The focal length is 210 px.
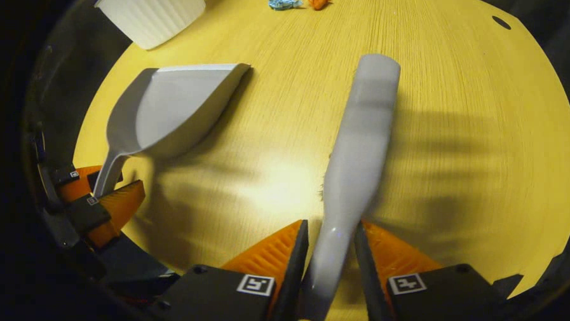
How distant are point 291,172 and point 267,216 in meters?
0.050

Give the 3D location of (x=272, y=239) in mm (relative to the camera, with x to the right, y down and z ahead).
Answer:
(-9, 54, 119)

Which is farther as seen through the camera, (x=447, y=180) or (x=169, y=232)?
(x=169, y=232)

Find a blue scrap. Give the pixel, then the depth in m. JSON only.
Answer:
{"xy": [284, 2], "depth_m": 0.236}

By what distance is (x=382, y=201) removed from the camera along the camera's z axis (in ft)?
0.515

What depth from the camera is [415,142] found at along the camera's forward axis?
16.0 cm

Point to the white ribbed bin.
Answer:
(152, 2)

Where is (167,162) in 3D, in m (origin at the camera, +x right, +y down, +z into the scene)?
(-0.144, 0.003, 0.225)

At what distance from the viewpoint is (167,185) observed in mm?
218

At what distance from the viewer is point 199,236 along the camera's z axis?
0.194 metres

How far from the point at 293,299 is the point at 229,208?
13.2 cm

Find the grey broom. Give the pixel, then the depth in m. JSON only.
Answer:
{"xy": [362, 130], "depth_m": 0.116}

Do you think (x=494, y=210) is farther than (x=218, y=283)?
Yes

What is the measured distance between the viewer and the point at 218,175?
203 mm

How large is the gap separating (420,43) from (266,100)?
0.693 ft

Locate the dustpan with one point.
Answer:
(178,105)

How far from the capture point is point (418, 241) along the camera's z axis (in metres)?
0.140

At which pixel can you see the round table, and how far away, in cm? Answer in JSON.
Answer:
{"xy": [483, 130], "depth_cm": 14.3}

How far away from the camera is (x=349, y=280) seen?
0.476ft

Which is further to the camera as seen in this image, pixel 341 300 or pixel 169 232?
pixel 169 232

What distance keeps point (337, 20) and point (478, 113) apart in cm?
22.8

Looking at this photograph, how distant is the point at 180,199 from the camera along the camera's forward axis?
209mm
